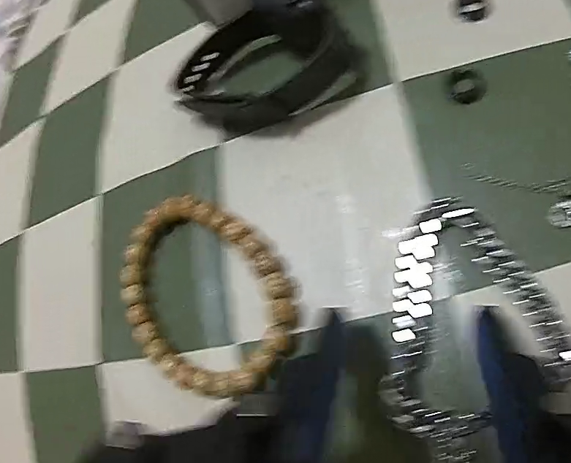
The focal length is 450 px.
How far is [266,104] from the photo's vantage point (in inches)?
6.35

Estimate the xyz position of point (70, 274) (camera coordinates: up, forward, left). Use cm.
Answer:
(-2.2, 21.0, 11.1)

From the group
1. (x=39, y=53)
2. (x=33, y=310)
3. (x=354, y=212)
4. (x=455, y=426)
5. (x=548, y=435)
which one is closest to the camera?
(x=548, y=435)

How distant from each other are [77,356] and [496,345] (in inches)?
7.23

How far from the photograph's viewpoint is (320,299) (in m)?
0.15

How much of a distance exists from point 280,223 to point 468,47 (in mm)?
97

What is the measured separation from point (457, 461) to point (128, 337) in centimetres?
13.7

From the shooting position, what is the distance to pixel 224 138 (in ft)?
0.61

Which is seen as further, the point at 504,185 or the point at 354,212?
the point at 354,212

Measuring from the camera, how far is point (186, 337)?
0.17 meters

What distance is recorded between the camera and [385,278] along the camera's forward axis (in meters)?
0.14

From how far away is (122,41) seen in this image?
9.90 inches

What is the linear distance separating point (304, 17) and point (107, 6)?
0.21 metres

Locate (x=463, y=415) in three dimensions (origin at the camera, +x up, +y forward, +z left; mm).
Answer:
(-56, 118, -49)

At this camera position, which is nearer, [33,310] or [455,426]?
[455,426]

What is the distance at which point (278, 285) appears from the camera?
150 mm

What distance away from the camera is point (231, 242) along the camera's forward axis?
167 millimetres

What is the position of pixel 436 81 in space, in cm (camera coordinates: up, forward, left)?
(5.5, 15.0, -5.3)

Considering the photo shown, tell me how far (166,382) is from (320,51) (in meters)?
0.14

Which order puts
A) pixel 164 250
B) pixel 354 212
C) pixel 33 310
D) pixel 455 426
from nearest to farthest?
1. pixel 455 426
2. pixel 354 212
3. pixel 164 250
4. pixel 33 310

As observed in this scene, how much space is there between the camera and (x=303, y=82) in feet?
0.51

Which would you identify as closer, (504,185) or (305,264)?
(504,185)

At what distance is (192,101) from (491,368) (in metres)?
0.15
